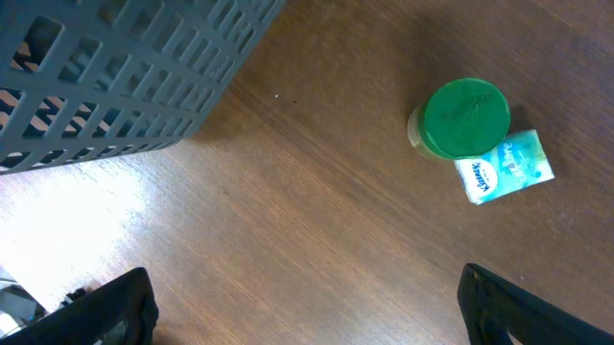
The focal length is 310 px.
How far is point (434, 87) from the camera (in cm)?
33.5
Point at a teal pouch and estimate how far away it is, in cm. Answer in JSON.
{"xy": [512, 168], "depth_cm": 29.8}
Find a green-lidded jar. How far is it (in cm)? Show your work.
Position in the image: (459, 124)
Edges: (435, 93), (485, 152)
Size in the image = √((485 - 435)² + (152 - 93)²) = 77 px
Physical size ≈ 6.3 cm
Distance from the camera = focal length · physical size / size in the image = 310 · 6.3 / 77 = 25.4 cm
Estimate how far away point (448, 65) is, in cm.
33.2
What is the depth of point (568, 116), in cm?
31.7
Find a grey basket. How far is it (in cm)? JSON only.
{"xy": [120, 66], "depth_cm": 18.8}
